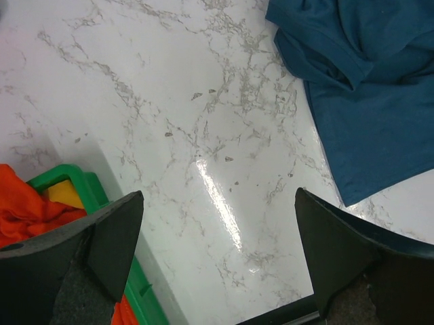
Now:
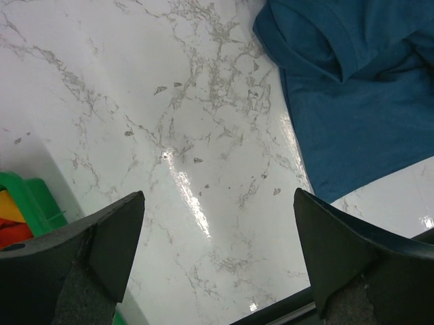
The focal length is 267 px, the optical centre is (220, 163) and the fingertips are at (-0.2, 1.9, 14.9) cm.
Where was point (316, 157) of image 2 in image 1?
[340, 157]
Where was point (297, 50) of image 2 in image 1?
[310, 62]
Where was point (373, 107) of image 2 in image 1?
[396, 109]
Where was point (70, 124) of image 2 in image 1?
[119, 126]
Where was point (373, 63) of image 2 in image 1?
[394, 68]
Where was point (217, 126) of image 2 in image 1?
[247, 128]
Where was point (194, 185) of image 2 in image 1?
[225, 181]
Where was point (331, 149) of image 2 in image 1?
[355, 150]
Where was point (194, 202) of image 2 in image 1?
[225, 197]
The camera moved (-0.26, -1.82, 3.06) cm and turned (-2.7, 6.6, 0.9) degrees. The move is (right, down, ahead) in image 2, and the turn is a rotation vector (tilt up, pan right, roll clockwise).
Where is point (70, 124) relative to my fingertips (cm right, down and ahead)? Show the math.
In image 1: (119, 126)
Lens distortion: small
Corrected for the turn = (119, 126) rotated by (2.7, -6.6, -0.9) degrees = (80, 113)
Shift in y = 113 - 124 = -11 px
Pixels from centre = 113 - 163 = -50 px
Depth = (focal length * move down - pixels from centre * move ahead) / shift = (267 * (-1.82) - (-50) * 3.06) / (-11) = (-485.94 - (-153)) / (-11) = -332.94 / (-11) = 30.3 cm
Right of the camera ~ -17.3 cm
Down from the camera ~ -4.5 cm
From the fingertips = (right, down, depth) - fingertips = (-17.3, -4.5, 30.3) - (-0.2, 1.9, 14.9) = (-17.1, -6.4, 15.4) cm
Between the fingers? no
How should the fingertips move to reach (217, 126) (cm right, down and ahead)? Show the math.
In image 1: (247, 128)
Lens distortion: small
Corrected for the turn = (247, 128) rotated by (2.7, -6.6, -0.9) degrees = (216, 115)
Shift in y = 115 - 126 = -11 px
Pixels from centre = 115 - 163 = -48 px
Depth = (focal length * move down - pixels from centre * move ahead) / shift = (267 * (-1.82) - (-48) * 3.06) / (-11) = (-485.94 - (-146.88)) / (-11) = -339.06 / (-11) = 30.8 cm
Right of the camera = (x - centre x) * depth / focal length = (217 - 220) * 30.8 / 267 = -0.3 cm
Down from the camera = (y - centre y) * depth / focal length = (126 - 163) * 30.8 / 267 = -4.3 cm
From the fingertips = (right, down, depth) - fingertips = (-0.3, -4.3, 30.8) - (-0.2, 1.9, 14.9) = (-0.1, -6.2, 15.9) cm
Between the fingers? no
